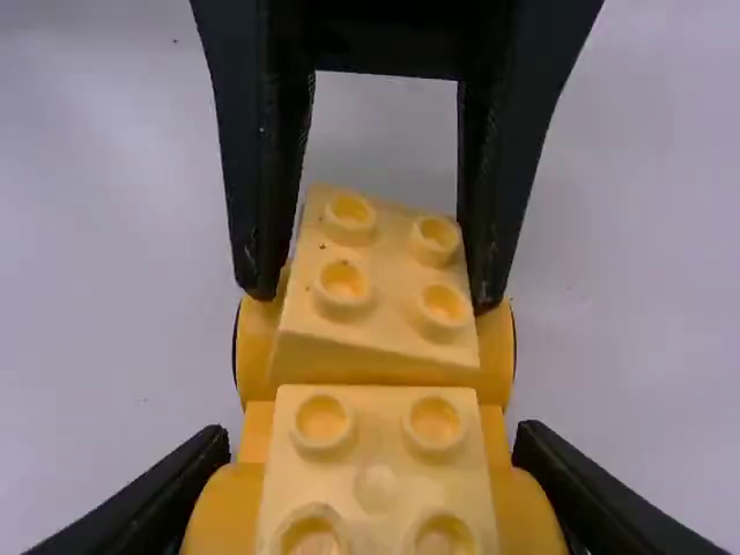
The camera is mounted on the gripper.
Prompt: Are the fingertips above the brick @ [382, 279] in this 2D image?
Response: no

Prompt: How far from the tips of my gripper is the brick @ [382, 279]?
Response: 1.5 in

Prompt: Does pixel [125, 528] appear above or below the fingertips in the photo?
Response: below

